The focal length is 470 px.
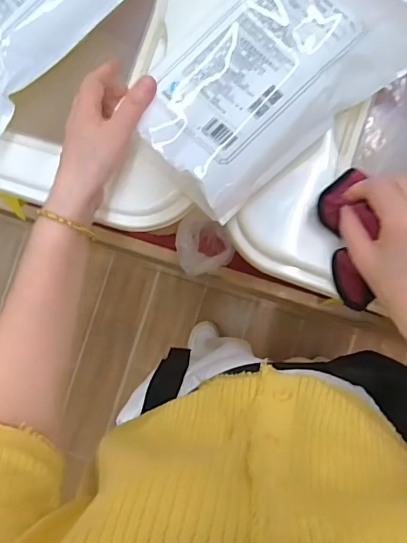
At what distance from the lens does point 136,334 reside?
56.23 inches

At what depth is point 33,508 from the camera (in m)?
0.307

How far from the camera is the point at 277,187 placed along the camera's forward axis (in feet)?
1.553

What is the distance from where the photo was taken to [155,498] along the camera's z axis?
0.242 meters

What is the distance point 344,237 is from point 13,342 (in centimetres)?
29.1

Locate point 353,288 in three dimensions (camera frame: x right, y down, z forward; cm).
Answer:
(13.9, 1.6, 44.8)

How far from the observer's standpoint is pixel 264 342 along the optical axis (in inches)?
56.33

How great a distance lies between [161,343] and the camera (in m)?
1.432

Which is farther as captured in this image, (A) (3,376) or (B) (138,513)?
(A) (3,376)

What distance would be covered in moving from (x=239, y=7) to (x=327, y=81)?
102mm

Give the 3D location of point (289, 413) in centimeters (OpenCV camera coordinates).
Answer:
(6.8, 11.3, 38.1)

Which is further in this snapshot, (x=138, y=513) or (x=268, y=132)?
(x=268, y=132)

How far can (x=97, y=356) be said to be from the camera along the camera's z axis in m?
1.447

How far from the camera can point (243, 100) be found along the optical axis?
40.6 cm

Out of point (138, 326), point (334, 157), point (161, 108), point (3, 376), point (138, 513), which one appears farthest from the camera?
point (138, 326)

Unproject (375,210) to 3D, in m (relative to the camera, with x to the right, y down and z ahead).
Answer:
(0.138, -0.049, 0.390)

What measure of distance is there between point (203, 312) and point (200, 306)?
21mm

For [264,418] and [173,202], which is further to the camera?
[173,202]

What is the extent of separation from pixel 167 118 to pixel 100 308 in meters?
1.138

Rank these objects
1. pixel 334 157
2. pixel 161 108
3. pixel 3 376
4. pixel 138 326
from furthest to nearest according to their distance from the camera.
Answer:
1. pixel 138 326
2. pixel 334 157
3. pixel 161 108
4. pixel 3 376

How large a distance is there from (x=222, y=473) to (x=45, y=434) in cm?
18.6

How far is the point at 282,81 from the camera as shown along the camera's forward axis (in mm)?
407

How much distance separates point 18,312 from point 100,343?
112.0 centimetres
